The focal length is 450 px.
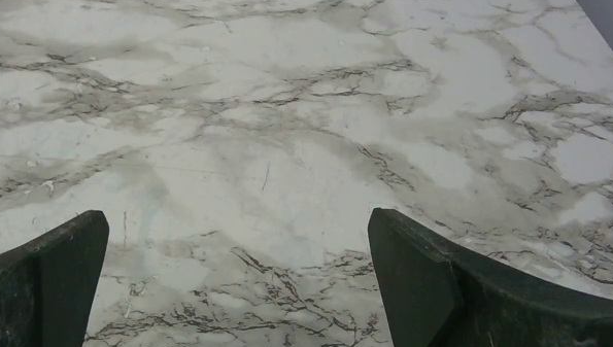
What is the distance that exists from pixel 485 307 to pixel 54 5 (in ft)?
1.203

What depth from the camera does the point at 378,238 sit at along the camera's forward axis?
0.146 metres

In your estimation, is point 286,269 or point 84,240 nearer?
point 84,240

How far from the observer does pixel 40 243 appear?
103 mm

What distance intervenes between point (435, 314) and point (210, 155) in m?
0.186

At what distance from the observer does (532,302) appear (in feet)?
0.244

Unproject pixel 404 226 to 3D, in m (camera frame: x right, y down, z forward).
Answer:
(0.026, 0.014, 0.126)

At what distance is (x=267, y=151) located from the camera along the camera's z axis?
270 millimetres

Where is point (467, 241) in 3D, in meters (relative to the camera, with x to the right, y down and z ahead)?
(0.087, 0.037, 0.254)

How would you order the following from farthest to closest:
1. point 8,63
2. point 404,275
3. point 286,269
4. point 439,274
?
point 8,63, point 286,269, point 404,275, point 439,274

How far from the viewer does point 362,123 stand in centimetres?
29.6

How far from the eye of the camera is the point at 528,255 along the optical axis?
10.04 inches

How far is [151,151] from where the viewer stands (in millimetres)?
258

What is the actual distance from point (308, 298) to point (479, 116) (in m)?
0.179

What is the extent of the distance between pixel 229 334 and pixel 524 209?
18.3 cm

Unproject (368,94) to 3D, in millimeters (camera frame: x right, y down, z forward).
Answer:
(42, -55, 312)

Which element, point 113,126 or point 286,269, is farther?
point 113,126

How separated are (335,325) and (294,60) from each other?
0.190m

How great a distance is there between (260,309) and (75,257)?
0.114 m

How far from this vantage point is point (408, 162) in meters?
0.282

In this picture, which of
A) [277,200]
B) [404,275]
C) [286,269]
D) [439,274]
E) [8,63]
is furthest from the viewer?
[8,63]

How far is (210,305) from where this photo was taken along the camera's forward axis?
211 mm

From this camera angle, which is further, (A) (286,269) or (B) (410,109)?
(B) (410,109)
